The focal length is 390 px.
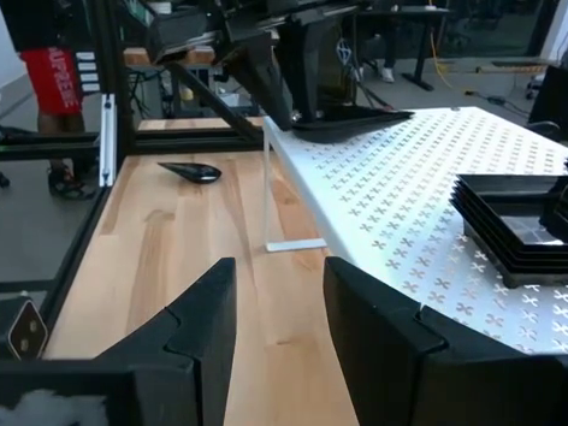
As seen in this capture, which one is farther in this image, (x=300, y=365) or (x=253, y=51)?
(x=300, y=365)

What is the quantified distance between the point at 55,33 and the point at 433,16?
3.885 m

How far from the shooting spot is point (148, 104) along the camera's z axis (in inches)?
62.30

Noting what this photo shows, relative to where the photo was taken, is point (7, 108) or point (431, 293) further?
point (7, 108)

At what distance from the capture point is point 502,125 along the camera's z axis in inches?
14.53

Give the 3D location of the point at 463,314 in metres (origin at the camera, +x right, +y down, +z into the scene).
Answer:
(0.073, 0.042, 0.166)

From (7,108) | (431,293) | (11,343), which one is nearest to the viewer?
(431,293)

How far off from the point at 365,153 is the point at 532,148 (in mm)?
136

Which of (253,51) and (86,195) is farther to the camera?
(86,195)

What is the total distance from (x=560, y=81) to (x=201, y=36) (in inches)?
143.61

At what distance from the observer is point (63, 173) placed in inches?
85.00

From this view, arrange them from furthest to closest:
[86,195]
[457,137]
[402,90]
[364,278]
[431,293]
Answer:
1. [402,90]
2. [86,195]
3. [457,137]
4. [431,293]
5. [364,278]

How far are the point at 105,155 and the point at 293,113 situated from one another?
0.374 meters

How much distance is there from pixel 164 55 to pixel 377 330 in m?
0.254

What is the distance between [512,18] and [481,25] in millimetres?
314

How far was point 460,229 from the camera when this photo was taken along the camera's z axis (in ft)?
0.718

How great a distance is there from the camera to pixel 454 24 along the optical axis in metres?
4.475

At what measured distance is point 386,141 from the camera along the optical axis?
32.8 centimetres

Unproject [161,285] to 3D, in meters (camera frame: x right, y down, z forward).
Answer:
(-0.123, 0.073, 0.385)

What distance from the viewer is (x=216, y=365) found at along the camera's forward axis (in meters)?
0.074

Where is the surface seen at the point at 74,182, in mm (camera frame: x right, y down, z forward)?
(-1185, -173, 2125)

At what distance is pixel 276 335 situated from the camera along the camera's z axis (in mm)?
340

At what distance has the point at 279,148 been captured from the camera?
1.042 ft
